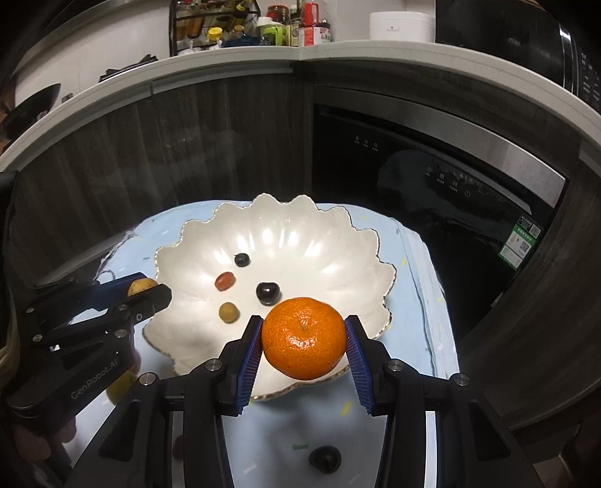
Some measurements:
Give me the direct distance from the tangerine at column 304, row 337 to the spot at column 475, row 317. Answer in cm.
approx 43.5 centimeters
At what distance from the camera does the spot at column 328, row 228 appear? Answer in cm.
Its depth is about 31.7 centimeters.
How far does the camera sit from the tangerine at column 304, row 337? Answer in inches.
Roughly 3.9 inches.
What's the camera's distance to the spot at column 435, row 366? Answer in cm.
I'd say 20.5 centimeters.
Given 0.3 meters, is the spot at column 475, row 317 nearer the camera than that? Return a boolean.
False
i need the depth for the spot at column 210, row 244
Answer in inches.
Maybe 12.6 inches.
